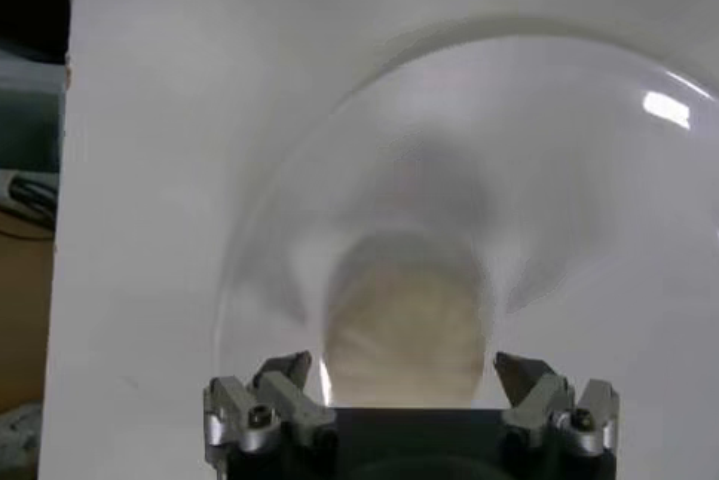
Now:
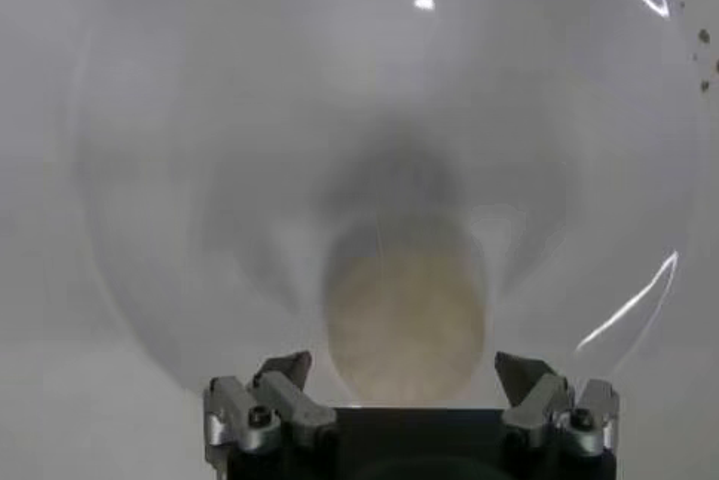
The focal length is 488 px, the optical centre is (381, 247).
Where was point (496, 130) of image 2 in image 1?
[625, 332]
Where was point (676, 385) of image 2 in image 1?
out of view
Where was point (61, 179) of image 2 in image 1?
[200, 346]
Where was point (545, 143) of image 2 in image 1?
[674, 349]
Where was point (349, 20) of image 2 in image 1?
[491, 216]
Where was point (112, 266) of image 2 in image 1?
hidden
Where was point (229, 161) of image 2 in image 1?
[361, 345]
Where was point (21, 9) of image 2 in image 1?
[183, 185]
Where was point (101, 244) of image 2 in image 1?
hidden
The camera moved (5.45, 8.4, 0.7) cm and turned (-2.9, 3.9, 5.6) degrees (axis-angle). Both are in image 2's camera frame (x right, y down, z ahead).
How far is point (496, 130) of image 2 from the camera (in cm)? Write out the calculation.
In image 1: (625, 332)
Lens distortion: small
Corrected for the turn = (625, 332) rotated by (2.9, -3.9, -5.6) degrees = (589, 283)
Shift in y = 283 - 130 = 153 px
Pixels from centre = 283 - 247 = 36 px
Depth = (focal length * move down - pixels from centre * move ahead) / shift = (488 * 8.4 - 36 * 0.7) / 153 = (4099.2 - 25.2) / 153 = 4074 / 153 = 26.6 cm
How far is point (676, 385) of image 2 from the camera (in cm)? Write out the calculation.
In image 1: out of view, so can't triangulate
Depth ≈ 28.6 cm
